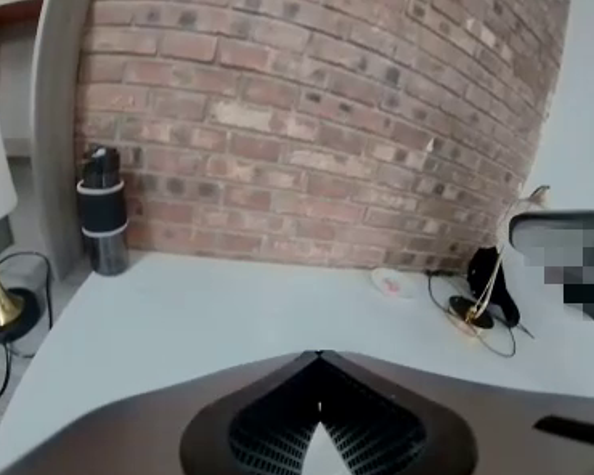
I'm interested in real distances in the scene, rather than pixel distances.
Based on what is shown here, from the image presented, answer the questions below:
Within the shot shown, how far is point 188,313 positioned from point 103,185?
27.8 cm

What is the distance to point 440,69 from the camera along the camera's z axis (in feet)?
1.540

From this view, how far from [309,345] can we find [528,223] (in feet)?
1.264

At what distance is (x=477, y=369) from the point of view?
0.406 metres

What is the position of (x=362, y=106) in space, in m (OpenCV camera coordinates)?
(0.142, -0.296, 0.493)

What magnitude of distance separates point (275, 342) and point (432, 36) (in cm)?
76.2

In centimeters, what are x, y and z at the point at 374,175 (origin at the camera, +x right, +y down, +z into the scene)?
(19.4, -15.6, 57.6)

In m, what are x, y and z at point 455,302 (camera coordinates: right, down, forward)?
(0.445, 0.186, 0.590)

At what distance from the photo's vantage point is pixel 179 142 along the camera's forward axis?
46.3 centimetres

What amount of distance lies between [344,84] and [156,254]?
0.585m

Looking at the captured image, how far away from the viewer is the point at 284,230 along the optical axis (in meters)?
0.600

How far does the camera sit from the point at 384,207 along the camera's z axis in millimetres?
624

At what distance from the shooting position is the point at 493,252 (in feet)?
2.194

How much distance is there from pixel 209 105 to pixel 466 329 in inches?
31.45

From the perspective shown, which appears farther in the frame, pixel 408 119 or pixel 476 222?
pixel 476 222

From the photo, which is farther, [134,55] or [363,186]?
[363,186]

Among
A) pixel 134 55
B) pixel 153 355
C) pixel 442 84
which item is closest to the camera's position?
pixel 153 355

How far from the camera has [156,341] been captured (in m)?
0.350

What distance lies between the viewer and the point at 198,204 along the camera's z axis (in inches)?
20.90

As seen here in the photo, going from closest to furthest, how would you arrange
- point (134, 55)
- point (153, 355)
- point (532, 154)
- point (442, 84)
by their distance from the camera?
point (153, 355) → point (134, 55) → point (442, 84) → point (532, 154)

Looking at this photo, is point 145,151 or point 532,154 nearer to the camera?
point 145,151

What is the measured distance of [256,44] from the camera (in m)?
0.402

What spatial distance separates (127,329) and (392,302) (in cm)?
57.9
